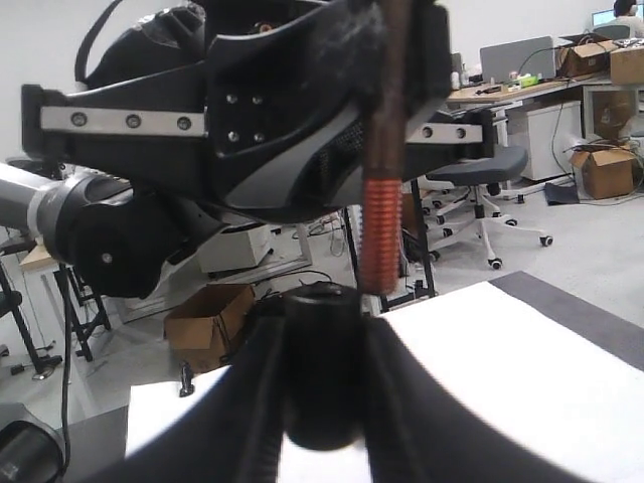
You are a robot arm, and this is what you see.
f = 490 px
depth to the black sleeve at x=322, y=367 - 10.4 cm
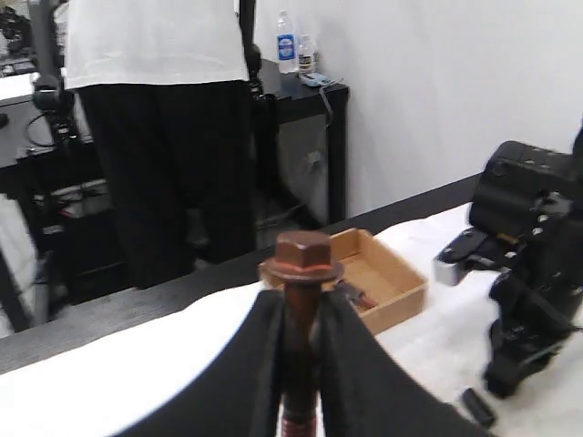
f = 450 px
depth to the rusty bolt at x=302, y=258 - 10.3 cm
